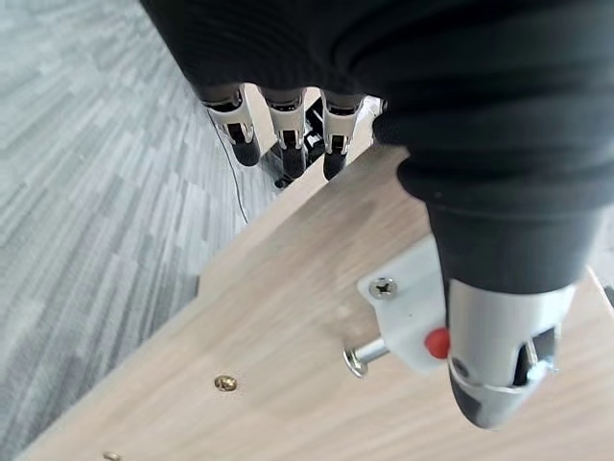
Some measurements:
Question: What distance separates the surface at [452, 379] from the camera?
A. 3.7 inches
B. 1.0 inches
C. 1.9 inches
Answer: A. 3.7 inches

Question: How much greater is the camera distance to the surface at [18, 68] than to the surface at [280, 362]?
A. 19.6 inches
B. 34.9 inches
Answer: B. 34.9 inches

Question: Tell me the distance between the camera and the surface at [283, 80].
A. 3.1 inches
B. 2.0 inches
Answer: A. 3.1 inches

